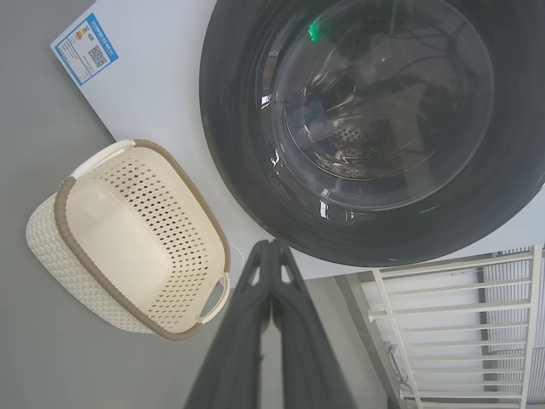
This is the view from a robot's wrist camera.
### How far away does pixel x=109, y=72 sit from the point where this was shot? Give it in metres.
~0.425 metres

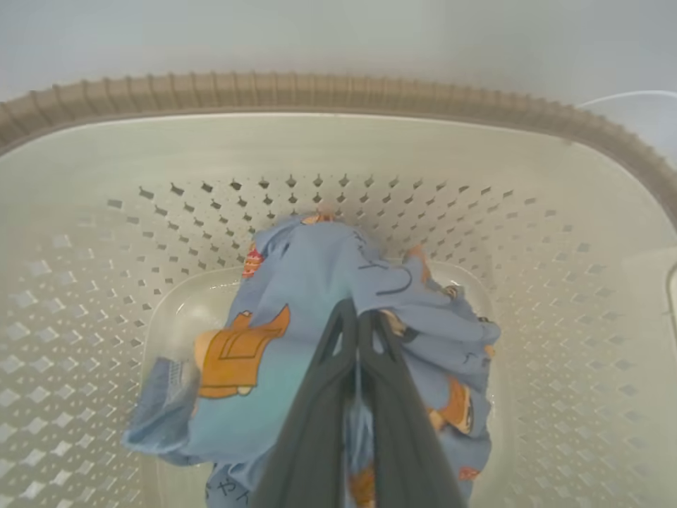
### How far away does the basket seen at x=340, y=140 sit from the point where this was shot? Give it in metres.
~0.148 metres

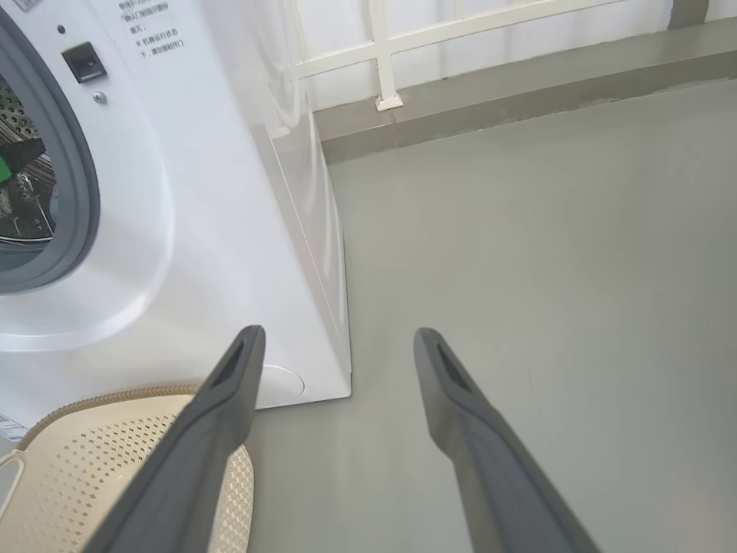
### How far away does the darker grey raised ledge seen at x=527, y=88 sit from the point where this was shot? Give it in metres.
~0.966 metres

